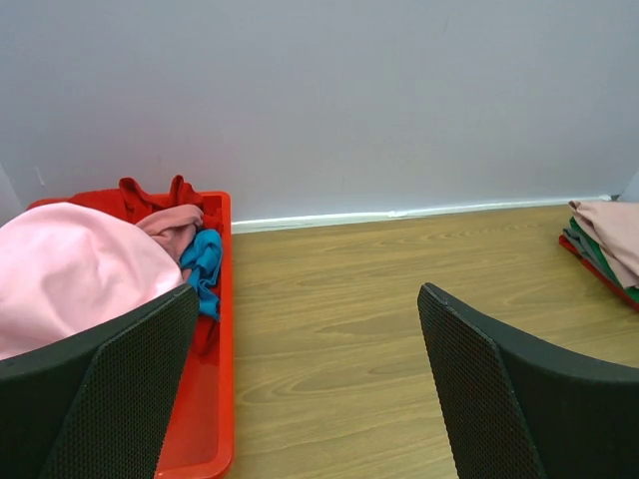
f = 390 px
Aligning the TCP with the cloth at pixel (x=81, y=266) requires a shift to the left.
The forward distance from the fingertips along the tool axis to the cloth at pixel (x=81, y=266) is 144 millimeters.
